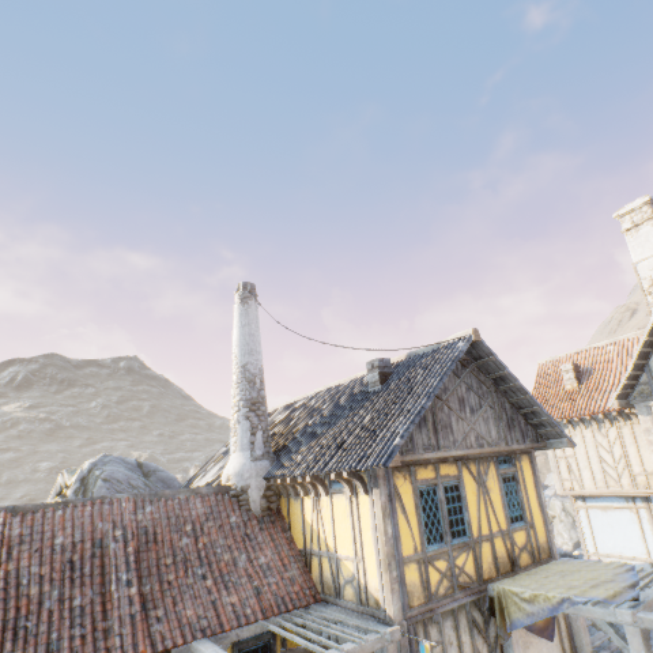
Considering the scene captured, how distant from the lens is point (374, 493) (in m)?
9.13

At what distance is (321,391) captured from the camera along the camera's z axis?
16435 mm

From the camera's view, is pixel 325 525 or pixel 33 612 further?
pixel 325 525

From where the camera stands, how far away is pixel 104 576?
30.7 feet

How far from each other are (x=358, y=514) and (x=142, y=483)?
1199cm

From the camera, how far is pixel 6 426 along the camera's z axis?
76.6 metres

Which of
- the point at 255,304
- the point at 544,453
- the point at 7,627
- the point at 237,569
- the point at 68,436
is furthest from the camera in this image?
the point at 68,436

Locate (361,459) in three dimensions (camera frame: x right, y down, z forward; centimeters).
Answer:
(75, 279, 903)

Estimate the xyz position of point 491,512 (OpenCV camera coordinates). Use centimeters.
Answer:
(414, 465, 1058)

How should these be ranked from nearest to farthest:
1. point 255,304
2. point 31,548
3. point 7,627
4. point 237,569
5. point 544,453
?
point 7,627, point 31,548, point 237,569, point 255,304, point 544,453

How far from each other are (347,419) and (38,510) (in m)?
7.38

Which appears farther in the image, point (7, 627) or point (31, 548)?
point (31, 548)

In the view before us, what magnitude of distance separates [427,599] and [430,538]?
1148mm

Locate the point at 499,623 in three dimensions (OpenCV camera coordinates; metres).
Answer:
(3.75, 6.42, 9.11)

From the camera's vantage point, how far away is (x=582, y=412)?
16.6m

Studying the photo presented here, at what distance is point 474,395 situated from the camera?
11.2 metres

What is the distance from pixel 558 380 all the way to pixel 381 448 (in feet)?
46.4

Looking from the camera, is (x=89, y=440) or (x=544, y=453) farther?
(x=89, y=440)

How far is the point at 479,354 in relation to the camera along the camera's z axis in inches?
447

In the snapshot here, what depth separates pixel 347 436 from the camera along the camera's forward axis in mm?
10610

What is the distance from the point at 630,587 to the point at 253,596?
7.90 metres

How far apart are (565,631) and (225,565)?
8745 millimetres

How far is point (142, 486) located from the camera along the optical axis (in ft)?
58.7
